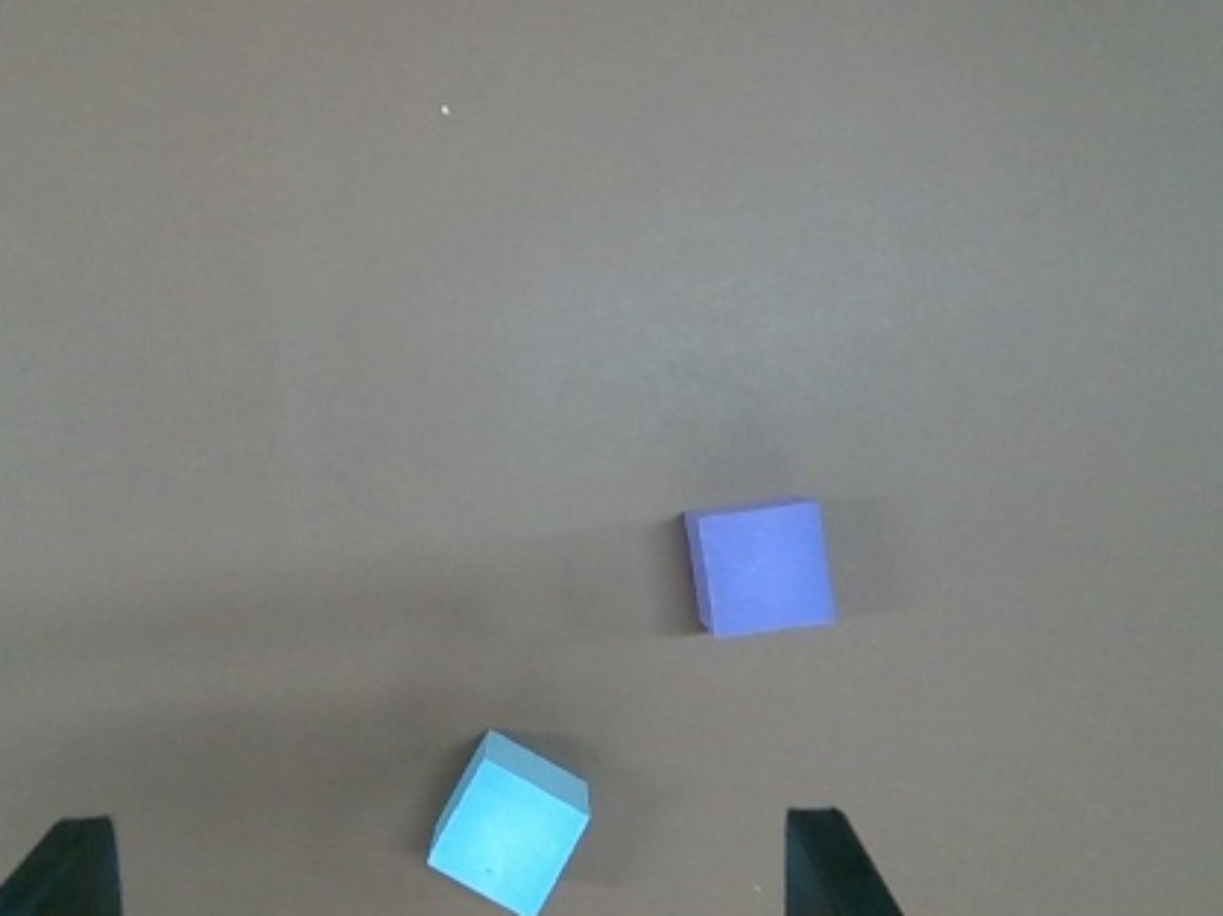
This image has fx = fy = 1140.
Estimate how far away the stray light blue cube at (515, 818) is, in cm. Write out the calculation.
True span ≈ 7.0 cm
Opposite edges: (477, 890), (546, 761)
Apparent span = sqrt((546 - 477)^2 + (890 - 761)^2) = 146 px
Depth = focal length * true span / apparent span = 1140 * 7.0 / 146 = 54.7 cm
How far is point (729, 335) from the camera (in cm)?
61.1
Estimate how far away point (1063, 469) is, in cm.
60.6
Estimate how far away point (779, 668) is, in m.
0.607
